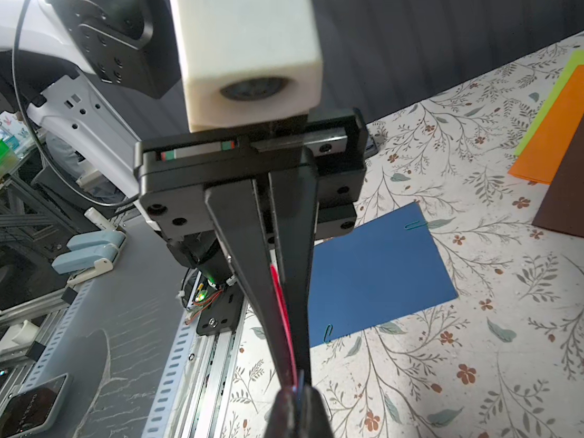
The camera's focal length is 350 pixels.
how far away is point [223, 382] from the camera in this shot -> 17.9in
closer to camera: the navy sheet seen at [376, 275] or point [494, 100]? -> the navy sheet seen at [376, 275]
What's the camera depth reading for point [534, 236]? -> 14.3in
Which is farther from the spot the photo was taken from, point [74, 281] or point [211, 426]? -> point [74, 281]
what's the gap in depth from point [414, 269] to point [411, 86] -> 10.0in
